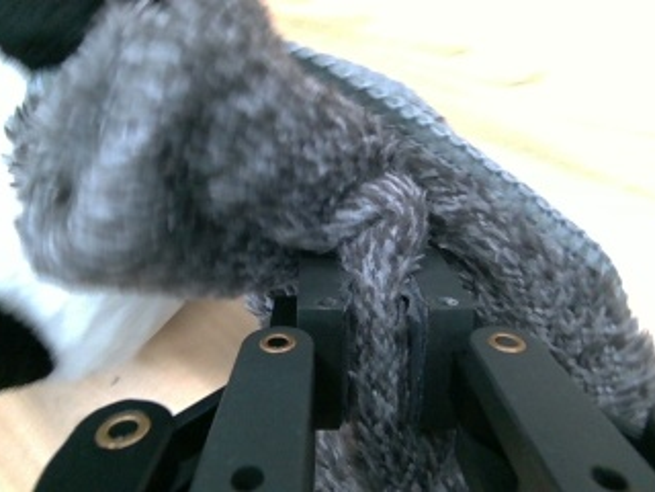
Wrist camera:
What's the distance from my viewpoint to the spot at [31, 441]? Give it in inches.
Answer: around 7.6 in
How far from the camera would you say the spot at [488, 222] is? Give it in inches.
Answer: around 4.1 in
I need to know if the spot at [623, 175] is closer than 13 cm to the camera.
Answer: no
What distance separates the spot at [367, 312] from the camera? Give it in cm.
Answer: around 8.4 cm
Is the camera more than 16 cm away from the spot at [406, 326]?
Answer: no
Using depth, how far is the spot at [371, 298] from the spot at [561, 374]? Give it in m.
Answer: around 0.034 m
